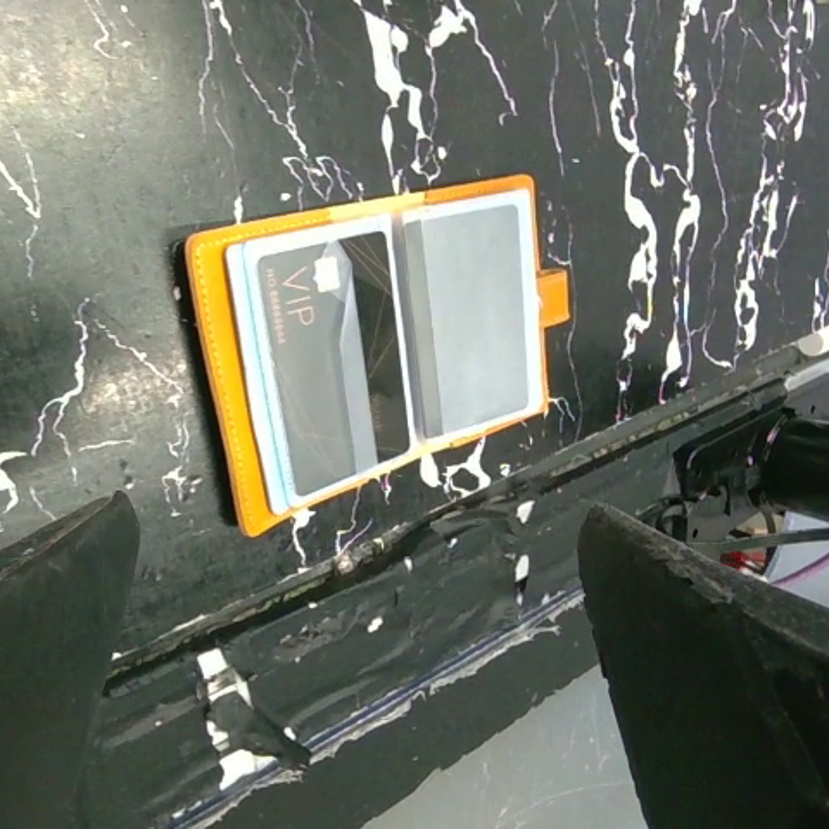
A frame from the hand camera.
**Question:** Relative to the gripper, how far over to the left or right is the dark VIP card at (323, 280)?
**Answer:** That's 1.1 cm left.

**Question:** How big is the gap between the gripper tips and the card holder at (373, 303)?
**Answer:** About 13.3 cm.

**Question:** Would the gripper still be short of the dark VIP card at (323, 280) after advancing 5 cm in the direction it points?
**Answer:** yes

